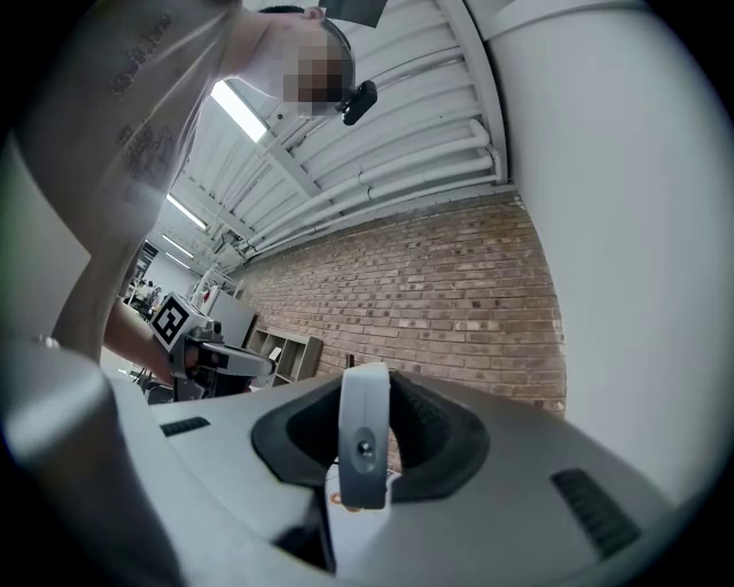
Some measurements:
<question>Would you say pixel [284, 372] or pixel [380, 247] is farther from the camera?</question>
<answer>That would be pixel [380, 247].</answer>
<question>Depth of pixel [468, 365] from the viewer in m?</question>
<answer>Its depth is about 0.71 m.</answer>
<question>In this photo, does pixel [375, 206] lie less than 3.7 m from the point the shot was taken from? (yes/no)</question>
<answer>yes</answer>
